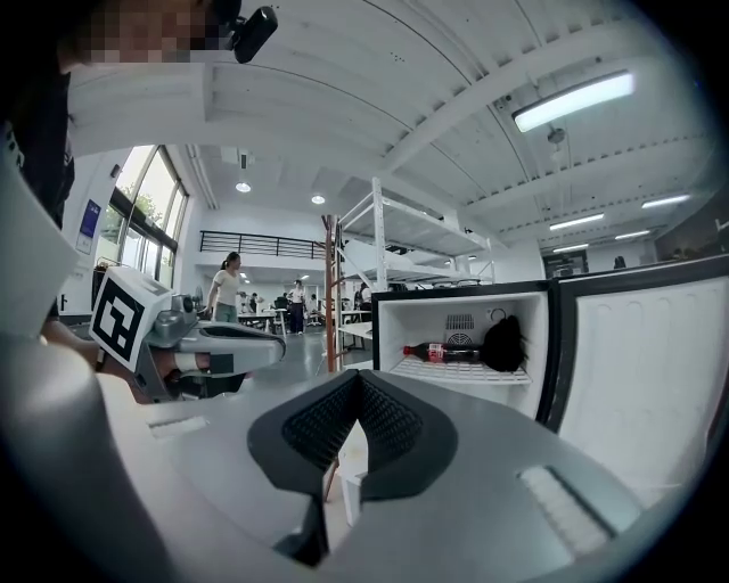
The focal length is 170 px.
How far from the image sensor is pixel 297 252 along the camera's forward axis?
20.691 feet

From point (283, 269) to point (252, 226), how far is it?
6.744 ft

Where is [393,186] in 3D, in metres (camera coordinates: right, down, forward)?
(0.389, -1.303, 2.028)

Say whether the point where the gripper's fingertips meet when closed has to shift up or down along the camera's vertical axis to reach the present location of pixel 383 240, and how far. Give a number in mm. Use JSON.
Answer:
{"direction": "up", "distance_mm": 319}

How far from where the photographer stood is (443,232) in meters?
1.53

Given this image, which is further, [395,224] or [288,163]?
[288,163]

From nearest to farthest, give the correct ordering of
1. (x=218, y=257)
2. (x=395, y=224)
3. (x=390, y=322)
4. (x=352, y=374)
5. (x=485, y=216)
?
(x=352, y=374), (x=390, y=322), (x=395, y=224), (x=485, y=216), (x=218, y=257)

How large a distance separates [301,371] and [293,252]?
16.496 ft

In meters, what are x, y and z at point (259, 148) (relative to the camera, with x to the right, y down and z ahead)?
(-1.010, -1.341, 1.249)

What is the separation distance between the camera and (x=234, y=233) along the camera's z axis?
5.31m

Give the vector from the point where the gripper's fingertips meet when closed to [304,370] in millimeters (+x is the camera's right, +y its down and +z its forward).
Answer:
(-843, 1163, 2174)

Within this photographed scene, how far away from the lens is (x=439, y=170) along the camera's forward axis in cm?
196.0

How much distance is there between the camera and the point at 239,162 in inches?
124.46

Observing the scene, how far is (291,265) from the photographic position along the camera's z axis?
19.986 feet

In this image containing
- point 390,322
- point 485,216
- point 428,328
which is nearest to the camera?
point 390,322

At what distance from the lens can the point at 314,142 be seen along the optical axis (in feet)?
4.53

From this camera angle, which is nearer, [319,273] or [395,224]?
[395,224]

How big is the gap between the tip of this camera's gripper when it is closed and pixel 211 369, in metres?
0.13

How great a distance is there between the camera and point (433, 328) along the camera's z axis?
0.55 m

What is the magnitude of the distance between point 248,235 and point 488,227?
24.459 ft

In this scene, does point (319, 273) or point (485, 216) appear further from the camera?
point (319, 273)

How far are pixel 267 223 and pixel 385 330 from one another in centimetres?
694.0

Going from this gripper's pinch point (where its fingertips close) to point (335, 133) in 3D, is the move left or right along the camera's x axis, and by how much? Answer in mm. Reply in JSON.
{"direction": "left", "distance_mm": 282}

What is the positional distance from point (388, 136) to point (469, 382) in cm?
215.2

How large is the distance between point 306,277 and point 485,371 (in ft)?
20.74

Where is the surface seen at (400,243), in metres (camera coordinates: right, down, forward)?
(0.416, -0.493, 1.885)

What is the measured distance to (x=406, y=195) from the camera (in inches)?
87.06
